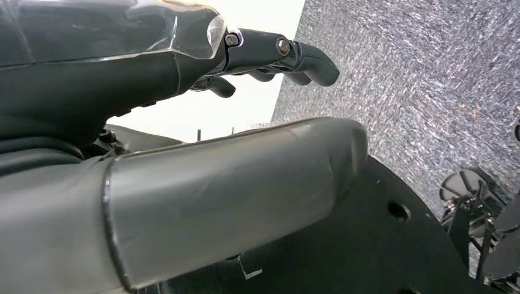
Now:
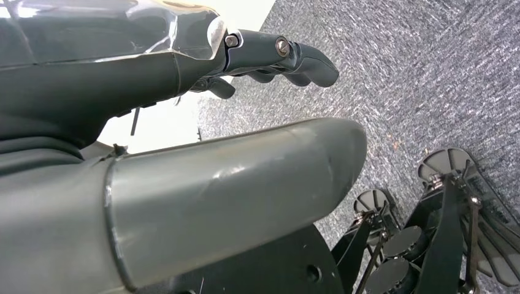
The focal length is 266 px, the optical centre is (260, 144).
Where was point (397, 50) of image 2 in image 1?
[445, 11]
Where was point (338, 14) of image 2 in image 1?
[367, 1]
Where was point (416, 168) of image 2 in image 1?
[512, 133]
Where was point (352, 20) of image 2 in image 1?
[384, 1]
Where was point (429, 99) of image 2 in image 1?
[504, 48]
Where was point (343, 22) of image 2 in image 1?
[375, 7]
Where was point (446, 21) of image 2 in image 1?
out of view
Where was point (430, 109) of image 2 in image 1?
[510, 59]
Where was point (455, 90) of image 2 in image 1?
out of view
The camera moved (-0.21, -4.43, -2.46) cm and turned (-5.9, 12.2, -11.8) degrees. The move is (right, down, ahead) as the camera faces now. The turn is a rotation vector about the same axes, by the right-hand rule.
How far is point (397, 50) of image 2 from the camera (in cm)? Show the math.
Same point in image 1: (445, 11)
Lens distortion: small
Without the rotation = (445, 11) rotated by (5.9, -12.2, 11.8) degrees = (400, 27)
Disparity in y = 27 - 50 = -23 px
Pixels from centre = 27 - 144 = -117 px
Depth = (focal length * move down - pixels from centre * move ahead) / disparity = (266 * (-4.43) - (-117) * (-2.46)) / (-23) = (-1178.38 - 287.82) / (-23) = -1466.2 / (-23) = 63.7 cm
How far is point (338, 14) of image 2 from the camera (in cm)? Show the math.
Same point in image 1: (367, 1)
Lens distortion: small
Without the rotation = (367, 1) rotated by (5.9, -12.2, 11.8) degrees = (339, -5)
Disparity in y = -5 - 14 = -19 px
Pixels from centre = -5 - 144 = -149 px
Depth = (focal length * move down - pixels from centre * move ahead) / disparity = (266 * (-4.43) - (-149) * (-2.46)) / (-19) = (-1178.38 - 366.54) / (-19) = -1544.92 / (-19) = 81.3 cm
